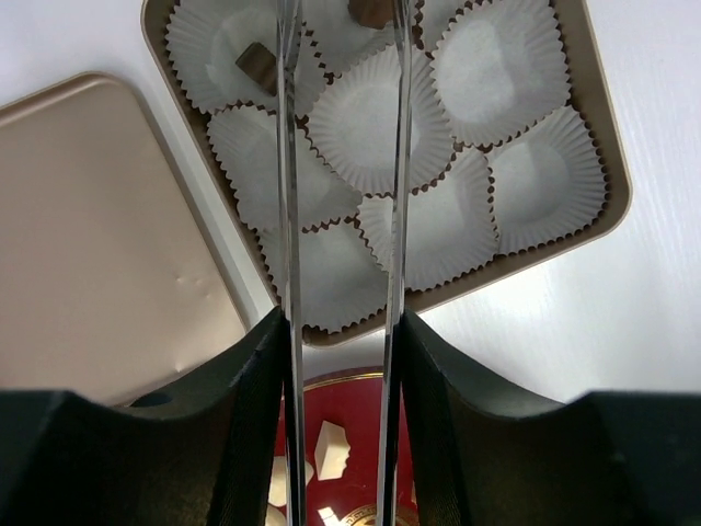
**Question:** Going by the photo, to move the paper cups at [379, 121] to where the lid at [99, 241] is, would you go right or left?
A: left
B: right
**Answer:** A: left

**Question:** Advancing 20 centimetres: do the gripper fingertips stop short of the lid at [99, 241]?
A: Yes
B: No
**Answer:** B: No

